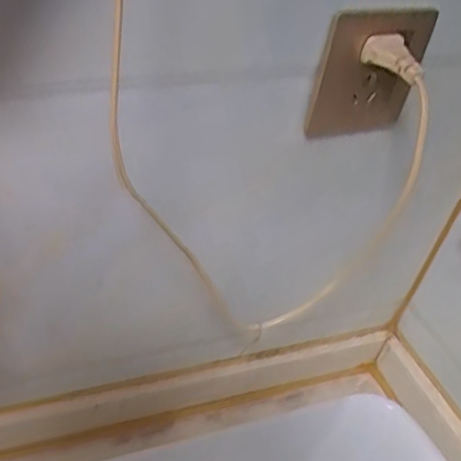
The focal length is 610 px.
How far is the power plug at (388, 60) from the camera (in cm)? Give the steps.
Edge pixels: (364, 44), (423, 73)
Real size ≈ 4.7 cm
Size in the image = √((423 − 364)² + (73 − 44)²) = 66 px
Distance = focal length × real size ÷ size in the image = 610 × 4.7 ÷ 66 = 43.4 cm
